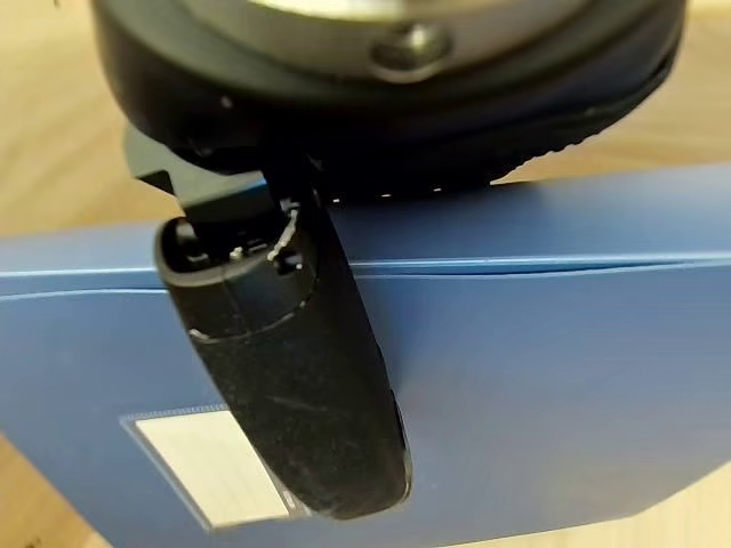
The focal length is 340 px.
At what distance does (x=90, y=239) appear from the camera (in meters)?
0.09

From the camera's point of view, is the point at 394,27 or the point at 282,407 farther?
the point at 282,407

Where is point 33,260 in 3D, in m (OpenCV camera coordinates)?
(-0.084, -0.006, 0.086)

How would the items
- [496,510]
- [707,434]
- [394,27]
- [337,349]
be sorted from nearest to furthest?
1. [394,27]
2. [337,349]
3. [707,434]
4. [496,510]

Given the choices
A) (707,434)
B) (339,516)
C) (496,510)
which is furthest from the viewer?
(496,510)

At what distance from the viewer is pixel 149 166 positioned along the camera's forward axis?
0.06 metres

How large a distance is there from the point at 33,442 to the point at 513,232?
171 millimetres

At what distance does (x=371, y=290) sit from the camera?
0.08 m

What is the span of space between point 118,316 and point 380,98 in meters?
0.09

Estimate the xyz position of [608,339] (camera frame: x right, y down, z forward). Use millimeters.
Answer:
(68, 15, 96)

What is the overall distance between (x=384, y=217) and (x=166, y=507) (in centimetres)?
15.3

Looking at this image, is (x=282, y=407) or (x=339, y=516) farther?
(x=339, y=516)

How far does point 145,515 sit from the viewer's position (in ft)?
0.49

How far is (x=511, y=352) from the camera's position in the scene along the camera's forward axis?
98 mm

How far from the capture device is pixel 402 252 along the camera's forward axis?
83 mm

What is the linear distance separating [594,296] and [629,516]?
0.17m

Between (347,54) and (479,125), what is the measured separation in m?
0.03

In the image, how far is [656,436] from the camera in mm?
126

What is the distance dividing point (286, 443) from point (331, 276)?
1.57 inches

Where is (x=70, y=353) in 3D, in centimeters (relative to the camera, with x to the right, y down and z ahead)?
(-8.4, 1.9, 9.7)

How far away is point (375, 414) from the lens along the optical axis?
77 mm

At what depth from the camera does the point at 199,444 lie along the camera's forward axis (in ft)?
0.40

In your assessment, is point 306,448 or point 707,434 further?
point 707,434
